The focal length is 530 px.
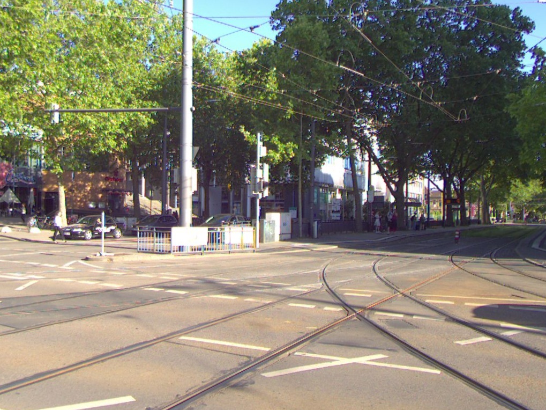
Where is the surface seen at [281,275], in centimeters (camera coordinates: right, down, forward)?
(17, 176, 1390)

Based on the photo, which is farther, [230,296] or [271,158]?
[271,158]

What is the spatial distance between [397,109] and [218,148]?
2058cm

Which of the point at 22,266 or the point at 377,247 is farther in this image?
the point at 377,247

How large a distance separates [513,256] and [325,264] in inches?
339

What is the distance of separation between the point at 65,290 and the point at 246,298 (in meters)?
3.71

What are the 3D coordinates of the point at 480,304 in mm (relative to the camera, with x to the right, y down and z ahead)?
(3660, 1714, 10220)

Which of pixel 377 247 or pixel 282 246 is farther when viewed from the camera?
pixel 377 247

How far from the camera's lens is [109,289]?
34.5 ft

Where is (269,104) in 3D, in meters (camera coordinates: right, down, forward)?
(-0.31, -5.53, 30.54)

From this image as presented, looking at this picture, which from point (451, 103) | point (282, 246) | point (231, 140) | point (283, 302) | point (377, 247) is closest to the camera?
point (283, 302)

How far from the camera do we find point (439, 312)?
30.6 ft

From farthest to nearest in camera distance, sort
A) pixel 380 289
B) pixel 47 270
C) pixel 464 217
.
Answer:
pixel 464 217, pixel 47 270, pixel 380 289

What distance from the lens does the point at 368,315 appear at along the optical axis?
8.64 meters

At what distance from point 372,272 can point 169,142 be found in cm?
3690

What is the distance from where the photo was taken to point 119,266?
48.8 ft

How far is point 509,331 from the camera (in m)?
7.88

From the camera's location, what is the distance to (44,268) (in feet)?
45.6

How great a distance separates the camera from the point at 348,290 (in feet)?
37.7

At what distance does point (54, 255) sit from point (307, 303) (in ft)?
39.1

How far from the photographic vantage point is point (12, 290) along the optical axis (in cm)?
990

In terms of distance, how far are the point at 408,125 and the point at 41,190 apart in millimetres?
47654

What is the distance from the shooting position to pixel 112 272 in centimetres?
1344
